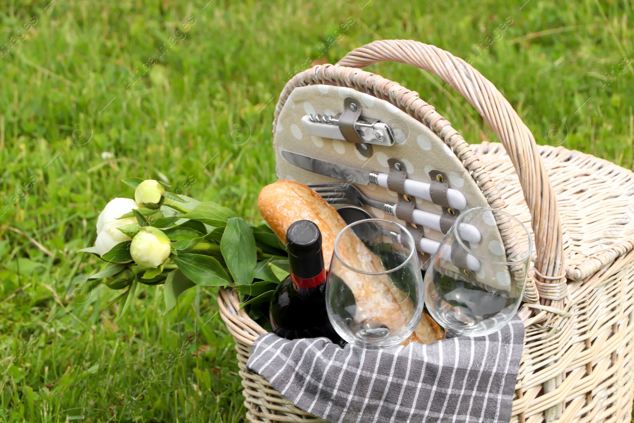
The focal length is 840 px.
Input: Measure the fork @ (389,209) for me, longest side.
Output: Around 0.205m long.
Input: To grasp the wine glass @ (478,273), what opening width is needed?
Output: Approximately 0.092m.
Input: What is the length of the knife @ (369,177) at its widest or tallest, whichever is longer?
Output: 0.208m end to end.
Input: Between the fork @ (389,209) and the wine bottle @ (302,287), what's closest to the camera?
Output: The wine bottle is the nearer one.
Input: Which one is closer up, the basket handle @ (499,125) or the knife @ (369,177)?
Output: The basket handle is closer to the camera.
